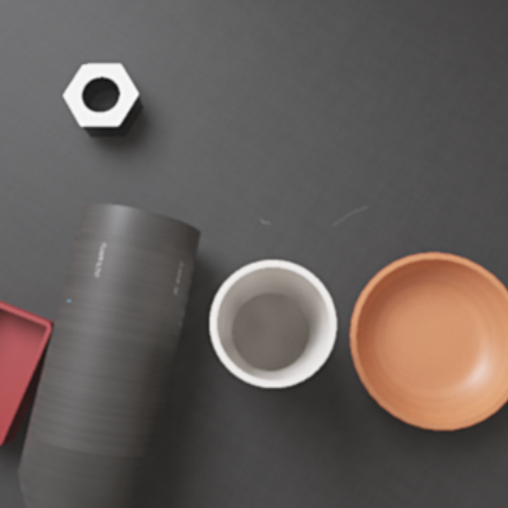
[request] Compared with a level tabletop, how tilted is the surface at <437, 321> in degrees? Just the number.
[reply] 0
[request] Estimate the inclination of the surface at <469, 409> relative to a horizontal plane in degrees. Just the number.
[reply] 52
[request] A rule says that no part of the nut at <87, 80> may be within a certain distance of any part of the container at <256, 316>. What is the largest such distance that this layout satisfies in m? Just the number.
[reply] 0.125
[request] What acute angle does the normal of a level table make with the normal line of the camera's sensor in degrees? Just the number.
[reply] 10
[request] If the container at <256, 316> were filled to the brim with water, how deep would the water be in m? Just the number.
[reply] 0.087
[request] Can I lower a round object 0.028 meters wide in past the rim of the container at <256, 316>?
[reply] Yes
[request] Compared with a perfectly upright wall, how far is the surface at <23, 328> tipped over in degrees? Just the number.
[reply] 90
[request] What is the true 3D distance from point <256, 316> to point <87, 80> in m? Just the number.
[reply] 0.174
